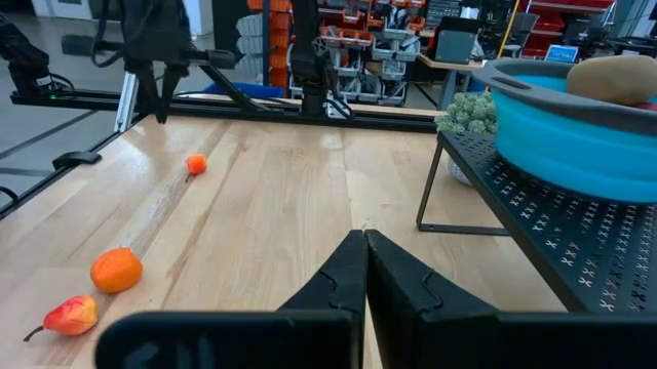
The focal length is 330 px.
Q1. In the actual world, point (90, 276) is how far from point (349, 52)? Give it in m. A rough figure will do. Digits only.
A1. 2.26

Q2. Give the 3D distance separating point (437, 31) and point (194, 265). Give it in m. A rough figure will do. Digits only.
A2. 2.21

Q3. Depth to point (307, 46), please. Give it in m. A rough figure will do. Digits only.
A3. 0.65

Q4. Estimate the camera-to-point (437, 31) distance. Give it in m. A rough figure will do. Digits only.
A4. 2.10

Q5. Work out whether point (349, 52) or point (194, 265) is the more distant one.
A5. point (349, 52)

